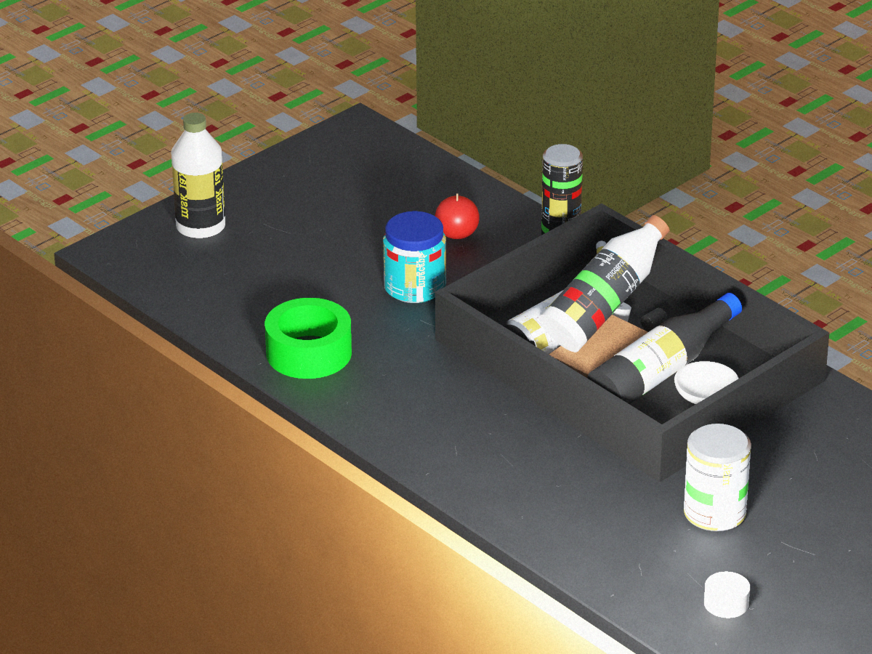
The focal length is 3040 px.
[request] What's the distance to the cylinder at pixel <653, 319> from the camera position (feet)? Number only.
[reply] 12.8
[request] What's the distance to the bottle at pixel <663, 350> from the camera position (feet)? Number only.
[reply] 12.3
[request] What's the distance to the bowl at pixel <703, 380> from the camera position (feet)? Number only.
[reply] 12.5
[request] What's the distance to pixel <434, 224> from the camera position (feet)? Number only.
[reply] 13.0
